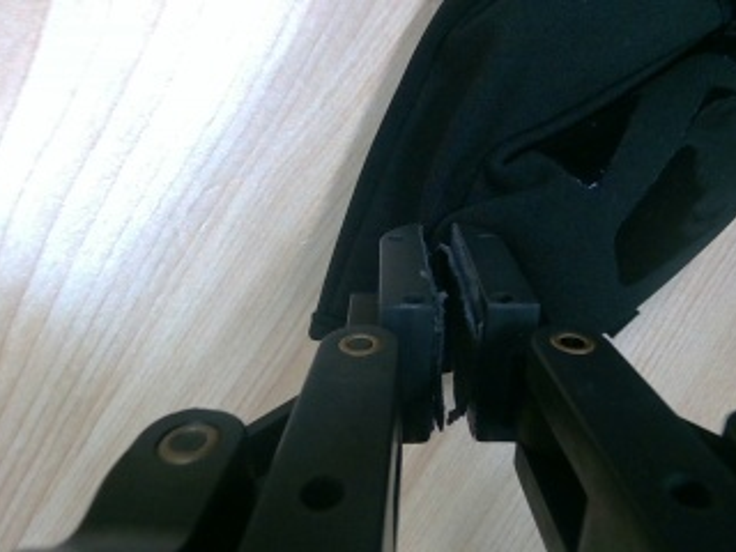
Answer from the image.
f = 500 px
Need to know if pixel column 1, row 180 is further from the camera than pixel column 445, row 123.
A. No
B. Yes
B
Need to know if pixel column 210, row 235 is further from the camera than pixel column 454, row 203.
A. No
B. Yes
B
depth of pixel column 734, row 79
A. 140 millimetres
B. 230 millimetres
A
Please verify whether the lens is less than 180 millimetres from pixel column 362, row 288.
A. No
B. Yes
B
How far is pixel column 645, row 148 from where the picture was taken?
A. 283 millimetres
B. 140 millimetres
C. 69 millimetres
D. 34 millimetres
B
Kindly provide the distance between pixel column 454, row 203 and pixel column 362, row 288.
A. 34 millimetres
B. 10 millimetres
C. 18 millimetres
A
